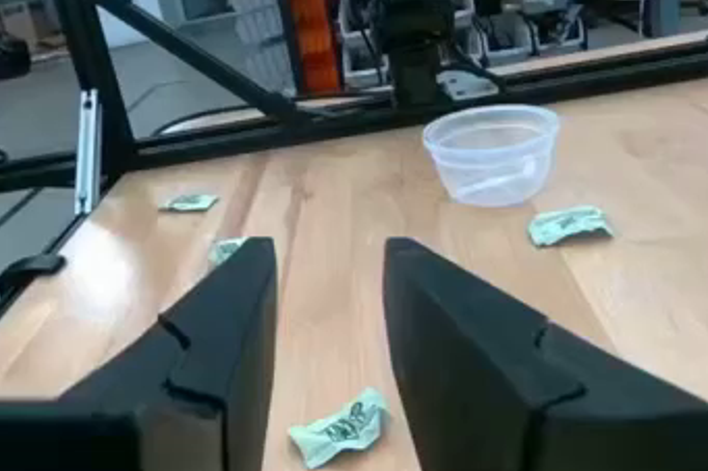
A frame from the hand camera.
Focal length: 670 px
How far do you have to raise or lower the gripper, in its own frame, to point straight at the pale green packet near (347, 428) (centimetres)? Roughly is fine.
Jog 19 centimeters down.

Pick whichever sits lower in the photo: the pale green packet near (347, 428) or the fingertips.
In the photo, the pale green packet near (347, 428) appears lower than the fingertips.

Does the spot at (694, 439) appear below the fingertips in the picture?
Yes.

